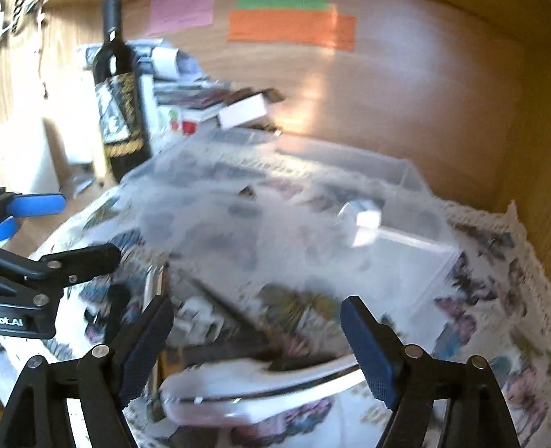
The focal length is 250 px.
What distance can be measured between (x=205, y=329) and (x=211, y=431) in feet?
0.233

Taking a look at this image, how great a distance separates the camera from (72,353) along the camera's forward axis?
4.61 inches

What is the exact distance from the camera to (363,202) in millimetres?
233

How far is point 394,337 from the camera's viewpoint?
76 millimetres

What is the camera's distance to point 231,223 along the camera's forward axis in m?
0.252

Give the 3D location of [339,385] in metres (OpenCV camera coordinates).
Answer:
(0.036, 0.084, 0.111)

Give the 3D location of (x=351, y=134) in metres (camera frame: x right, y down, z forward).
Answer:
(0.125, -0.145, 0.381)

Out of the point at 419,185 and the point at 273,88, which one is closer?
the point at 419,185

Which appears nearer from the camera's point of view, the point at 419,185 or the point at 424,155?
the point at 419,185

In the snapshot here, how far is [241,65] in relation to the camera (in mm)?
363

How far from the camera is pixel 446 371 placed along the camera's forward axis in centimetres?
5.8

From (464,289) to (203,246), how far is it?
0.873 ft

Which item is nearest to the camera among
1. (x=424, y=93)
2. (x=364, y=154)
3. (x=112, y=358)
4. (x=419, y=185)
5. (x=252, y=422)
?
(x=112, y=358)

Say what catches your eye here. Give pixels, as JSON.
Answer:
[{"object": "box", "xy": [344, 226]}]

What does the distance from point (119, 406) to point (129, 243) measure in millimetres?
198

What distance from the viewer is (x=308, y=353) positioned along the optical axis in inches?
5.92

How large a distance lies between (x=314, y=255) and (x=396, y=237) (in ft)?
0.301

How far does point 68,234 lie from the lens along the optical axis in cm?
21.2
